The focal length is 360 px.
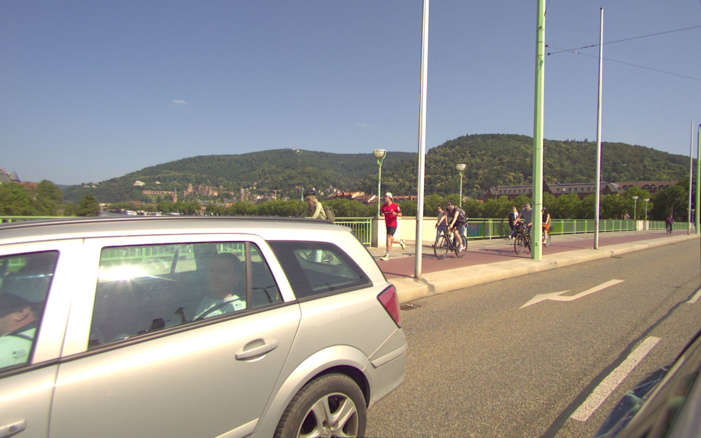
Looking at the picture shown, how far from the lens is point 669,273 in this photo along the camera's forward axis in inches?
388

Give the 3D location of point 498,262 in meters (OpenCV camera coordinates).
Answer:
(4.25, 1.28, 10.10)

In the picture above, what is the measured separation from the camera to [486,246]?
14.7 metres

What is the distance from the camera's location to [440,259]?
33.5 feet

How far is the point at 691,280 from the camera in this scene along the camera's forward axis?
346 inches

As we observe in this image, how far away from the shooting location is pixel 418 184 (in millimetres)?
7535

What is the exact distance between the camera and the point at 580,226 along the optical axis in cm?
2700

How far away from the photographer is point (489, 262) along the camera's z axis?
10.1 m

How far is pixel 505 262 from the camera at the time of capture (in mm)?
10070

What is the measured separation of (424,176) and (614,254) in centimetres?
1173

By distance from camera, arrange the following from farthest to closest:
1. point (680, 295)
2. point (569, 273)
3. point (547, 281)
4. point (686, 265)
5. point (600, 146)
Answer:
point (600, 146)
point (686, 265)
point (569, 273)
point (547, 281)
point (680, 295)

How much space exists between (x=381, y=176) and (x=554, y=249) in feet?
23.8

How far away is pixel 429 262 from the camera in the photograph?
9.61m

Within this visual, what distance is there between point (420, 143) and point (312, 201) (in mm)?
2550

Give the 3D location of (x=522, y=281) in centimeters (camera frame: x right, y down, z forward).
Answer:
(411, 150, 845)

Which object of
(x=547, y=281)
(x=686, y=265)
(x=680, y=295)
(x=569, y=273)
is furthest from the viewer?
(x=686, y=265)

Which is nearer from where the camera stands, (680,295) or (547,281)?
(680,295)

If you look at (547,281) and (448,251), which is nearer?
(547,281)

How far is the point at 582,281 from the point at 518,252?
3944 mm

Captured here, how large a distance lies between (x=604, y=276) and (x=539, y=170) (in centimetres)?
369

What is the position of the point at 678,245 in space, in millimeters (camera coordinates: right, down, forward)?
(18526, 1638, 20172)

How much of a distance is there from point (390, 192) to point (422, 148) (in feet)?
8.83

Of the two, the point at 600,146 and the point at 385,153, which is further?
the point at 600,146
